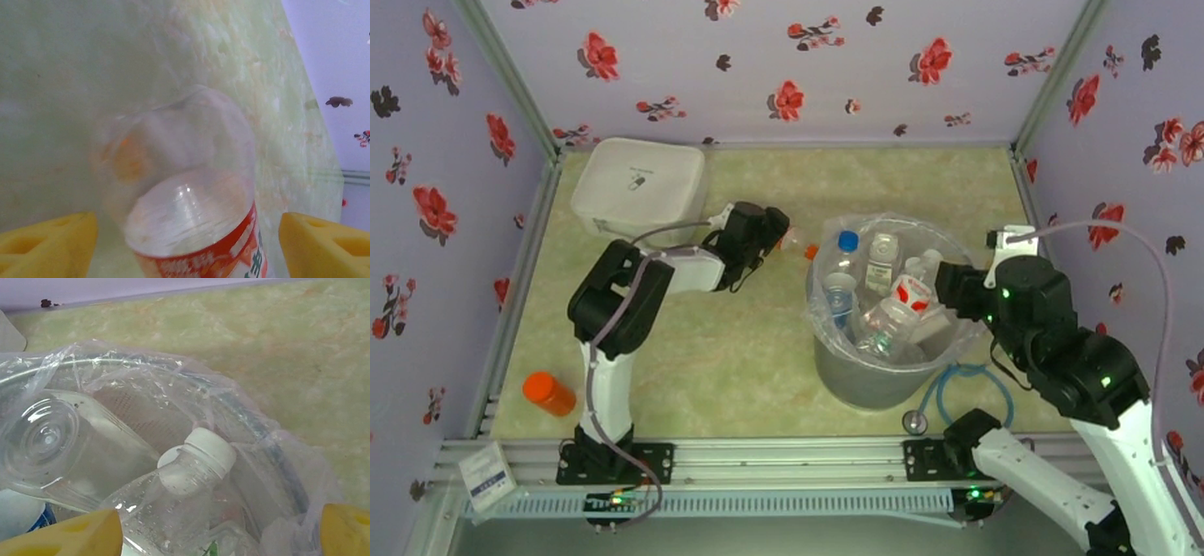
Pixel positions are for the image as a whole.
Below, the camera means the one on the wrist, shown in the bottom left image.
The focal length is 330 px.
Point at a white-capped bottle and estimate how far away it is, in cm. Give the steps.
Location: (194, 461)
Edges: (112, 494), (207, 529)
Apparent size = √((207 − 112)² + (529 − 494)²) = 101 px
Actual size ≈ 5.4 cm
Depth = focal length × actual size / apparent size = 330 × 5.4 / 101 = 17.6 cm
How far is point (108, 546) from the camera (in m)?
0.084
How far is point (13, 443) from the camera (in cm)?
18.6
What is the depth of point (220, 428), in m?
0.186
